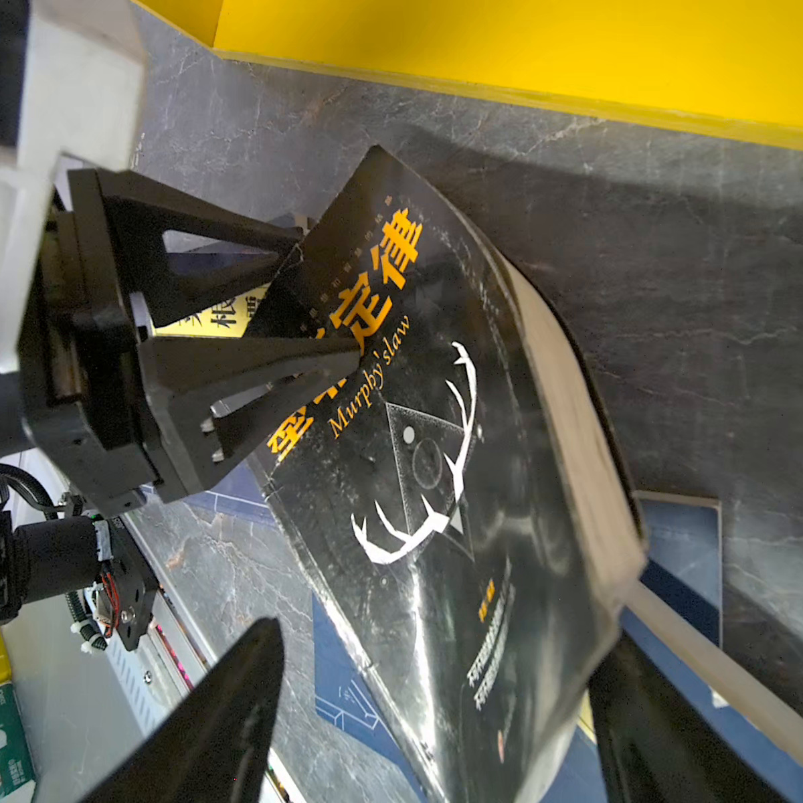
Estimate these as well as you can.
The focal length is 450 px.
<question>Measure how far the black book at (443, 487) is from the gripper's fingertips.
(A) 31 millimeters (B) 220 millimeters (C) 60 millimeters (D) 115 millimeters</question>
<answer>C</answer>
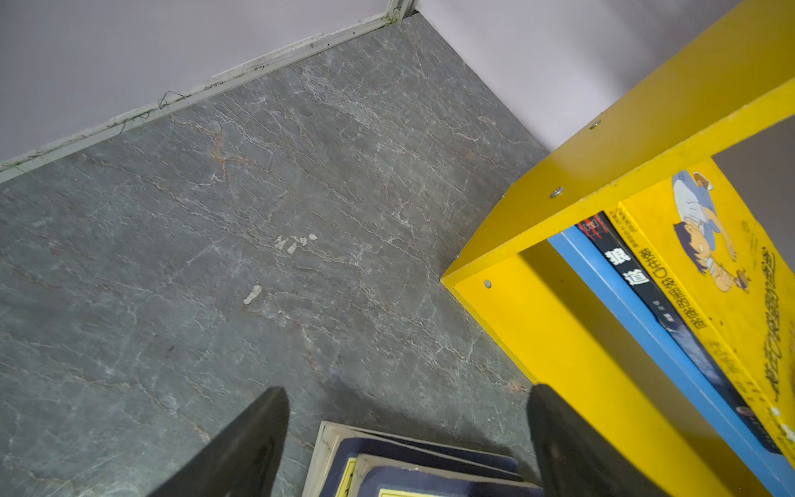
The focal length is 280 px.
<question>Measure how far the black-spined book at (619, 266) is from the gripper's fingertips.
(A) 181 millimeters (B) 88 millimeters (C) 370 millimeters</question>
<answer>A</answer>
